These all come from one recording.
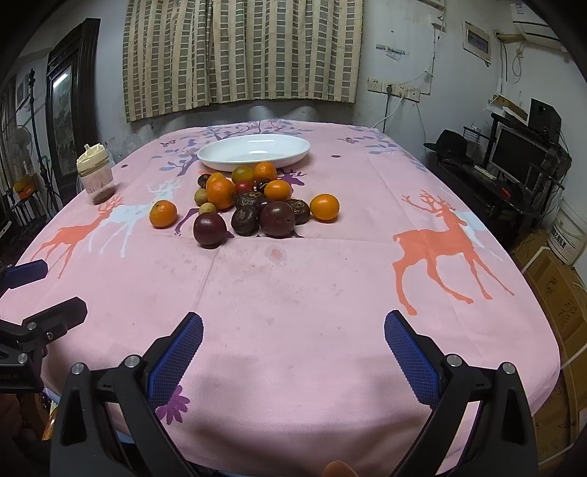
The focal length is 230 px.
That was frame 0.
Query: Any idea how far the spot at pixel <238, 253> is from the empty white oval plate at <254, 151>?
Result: approximately 378 millimetres
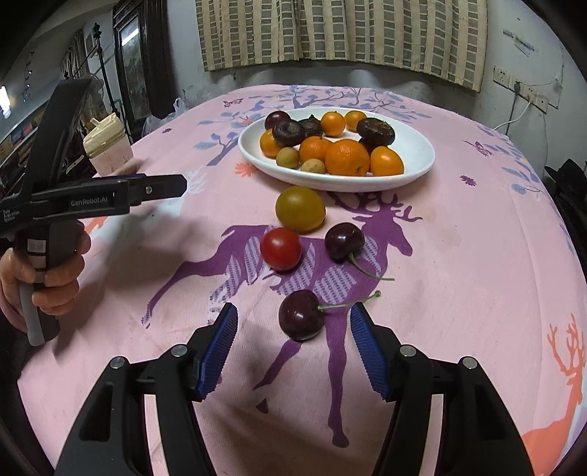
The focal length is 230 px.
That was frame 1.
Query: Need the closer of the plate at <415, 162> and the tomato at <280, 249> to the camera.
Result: the tomato
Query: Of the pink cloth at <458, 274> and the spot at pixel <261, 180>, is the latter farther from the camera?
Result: yes
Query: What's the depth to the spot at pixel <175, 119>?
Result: approximately 475 millimetres
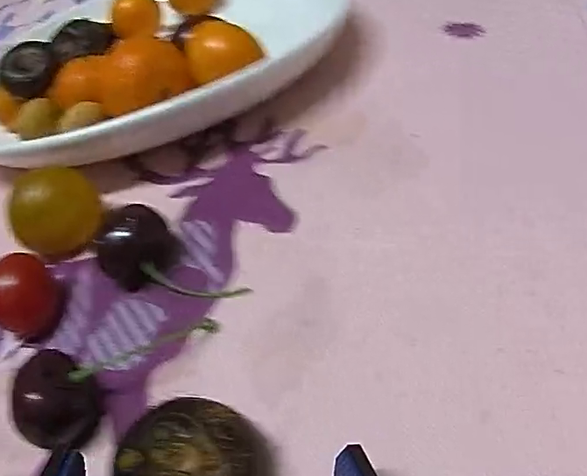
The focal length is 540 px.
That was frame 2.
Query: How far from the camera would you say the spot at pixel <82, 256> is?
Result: approximately 209 millimetres
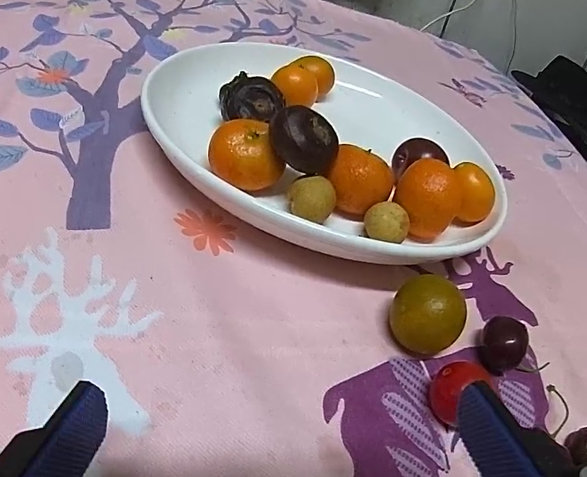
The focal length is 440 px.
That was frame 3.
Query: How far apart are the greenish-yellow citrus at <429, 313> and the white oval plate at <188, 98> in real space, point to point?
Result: approximately 219 millimetres
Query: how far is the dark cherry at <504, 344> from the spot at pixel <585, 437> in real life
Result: approximately 72 millimetres
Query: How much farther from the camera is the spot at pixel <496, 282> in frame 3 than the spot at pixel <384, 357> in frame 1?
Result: 186 millimetres
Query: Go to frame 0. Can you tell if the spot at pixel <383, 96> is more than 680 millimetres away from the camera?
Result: yes
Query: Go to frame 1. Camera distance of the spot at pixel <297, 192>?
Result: approximately 178 millimetres
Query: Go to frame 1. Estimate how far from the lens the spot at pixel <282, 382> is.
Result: approximately 118 millimetres
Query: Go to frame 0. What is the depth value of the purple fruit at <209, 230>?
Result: approximately 237 millimetres
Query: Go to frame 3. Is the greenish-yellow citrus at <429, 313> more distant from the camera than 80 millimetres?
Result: yes
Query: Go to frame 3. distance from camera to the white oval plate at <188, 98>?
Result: approximately 294 millimetres
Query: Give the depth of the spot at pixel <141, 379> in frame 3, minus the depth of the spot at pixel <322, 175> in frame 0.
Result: -255 millimetres
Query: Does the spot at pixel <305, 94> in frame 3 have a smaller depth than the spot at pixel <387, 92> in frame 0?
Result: yes
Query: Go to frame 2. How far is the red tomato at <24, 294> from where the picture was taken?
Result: approximately 173 millimetres
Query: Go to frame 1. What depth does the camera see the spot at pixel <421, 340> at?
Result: approximately 124 millimetres
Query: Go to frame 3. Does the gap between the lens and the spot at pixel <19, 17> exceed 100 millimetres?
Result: yes
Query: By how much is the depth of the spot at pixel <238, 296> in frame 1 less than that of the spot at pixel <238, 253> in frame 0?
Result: 84 millimetres
